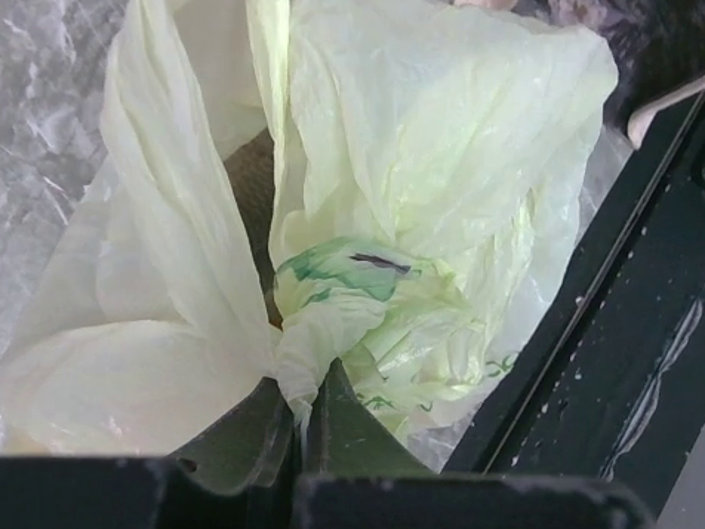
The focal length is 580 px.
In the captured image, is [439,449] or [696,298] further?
[696,298]

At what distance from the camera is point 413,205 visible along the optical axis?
0.15 meters

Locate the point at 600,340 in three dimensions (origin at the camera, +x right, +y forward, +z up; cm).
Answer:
(16.4, 38.4, -5.0)

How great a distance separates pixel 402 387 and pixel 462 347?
0.02 m

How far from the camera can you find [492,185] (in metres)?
0.16

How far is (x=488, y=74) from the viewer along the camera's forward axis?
14.9 centimetres

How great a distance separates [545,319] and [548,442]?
0.08m

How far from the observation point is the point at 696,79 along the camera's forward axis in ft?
1.12

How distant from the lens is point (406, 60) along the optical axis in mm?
147

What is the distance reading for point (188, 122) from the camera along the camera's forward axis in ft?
0.43

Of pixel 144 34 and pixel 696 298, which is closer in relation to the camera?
pixel 144 34

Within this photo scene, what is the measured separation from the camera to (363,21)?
153 millimetres

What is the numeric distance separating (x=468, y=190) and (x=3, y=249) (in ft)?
0.80

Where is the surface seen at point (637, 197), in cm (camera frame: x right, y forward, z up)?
(19.6, 40.5, 4.6)

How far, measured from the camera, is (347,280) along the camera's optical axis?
132mm

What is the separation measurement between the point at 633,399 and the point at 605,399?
2.2 cm

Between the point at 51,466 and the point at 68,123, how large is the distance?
30.5cm

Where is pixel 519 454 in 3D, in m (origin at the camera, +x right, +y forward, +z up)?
(0.105, 0.360, -0.119)

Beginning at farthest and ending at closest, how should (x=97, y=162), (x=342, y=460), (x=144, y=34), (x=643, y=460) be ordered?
(x=643, y=460), (x=97, y=162), (x=144, y=34), (x=342, y=460)

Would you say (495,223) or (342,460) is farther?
(495,223)

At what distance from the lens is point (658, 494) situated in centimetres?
38.6

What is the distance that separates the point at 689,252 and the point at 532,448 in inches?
7.09

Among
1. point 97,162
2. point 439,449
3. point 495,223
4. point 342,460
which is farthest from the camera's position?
point 439,449
